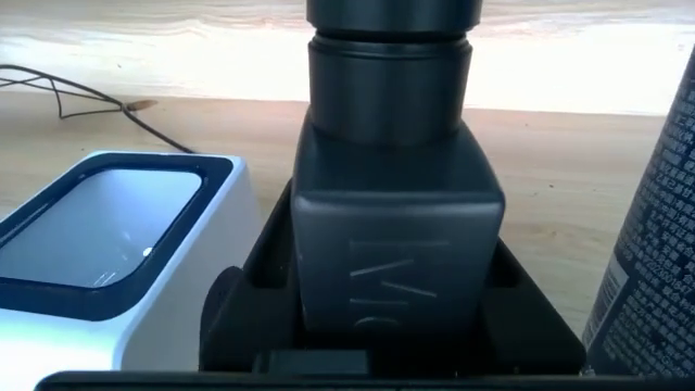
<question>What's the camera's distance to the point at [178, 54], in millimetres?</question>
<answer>~450 millimetres</answer>
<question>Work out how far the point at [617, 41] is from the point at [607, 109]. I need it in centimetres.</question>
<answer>~6.2 centimetres</answer>
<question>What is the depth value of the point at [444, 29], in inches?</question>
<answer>~2.4 inches</answer>
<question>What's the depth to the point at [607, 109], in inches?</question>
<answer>~13.2 inches</answer>
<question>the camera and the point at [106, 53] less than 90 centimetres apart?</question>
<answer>yep</answer>
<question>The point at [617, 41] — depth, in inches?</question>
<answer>~12.0 inches</answer>
